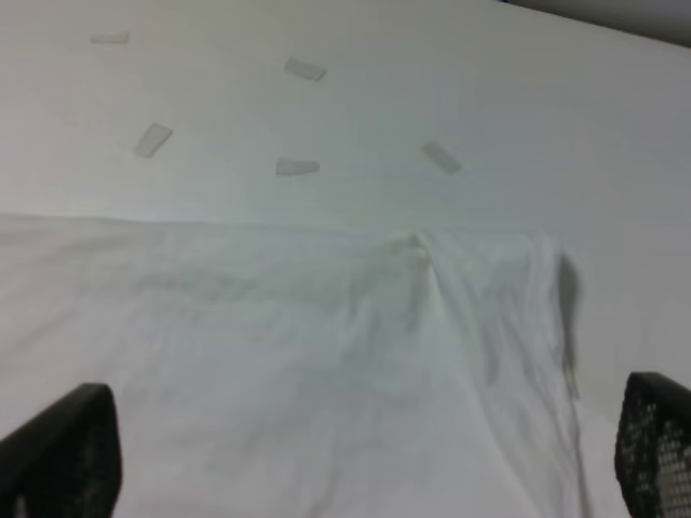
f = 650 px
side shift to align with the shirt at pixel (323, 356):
Left 0.6 in
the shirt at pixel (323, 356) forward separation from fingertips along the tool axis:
10.0 in
